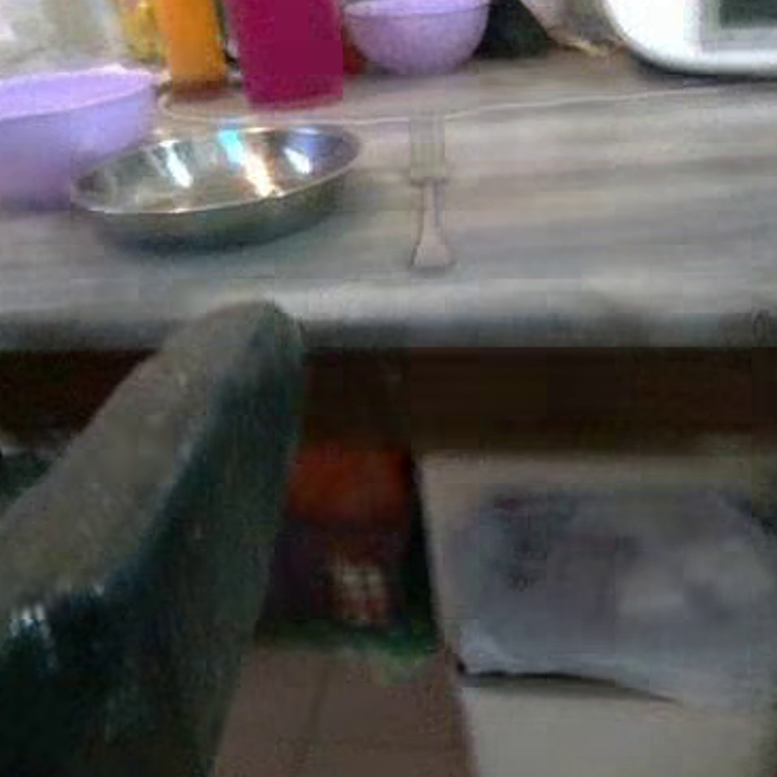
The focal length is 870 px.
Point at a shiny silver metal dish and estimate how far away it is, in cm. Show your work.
Pixel: (216, 175)
Endpoints: (75, 184), (343, 184)
Size in the image = 343 - 75 = 268 px
Actual size ≈ 14.4 cm
Depth = focal length × actual size / size in the image = 870 × 14.4 / 268 = 46.7 cm
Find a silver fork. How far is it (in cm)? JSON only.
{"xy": [431, 207], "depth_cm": 45.7}
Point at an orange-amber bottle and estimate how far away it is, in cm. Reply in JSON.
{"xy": [182, 1], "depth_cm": 72.5}
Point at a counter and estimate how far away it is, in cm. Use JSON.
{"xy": [692, 239], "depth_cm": 39.7}
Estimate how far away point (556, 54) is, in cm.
80.0
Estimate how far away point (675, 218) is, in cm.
42.3
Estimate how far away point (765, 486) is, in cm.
88.9
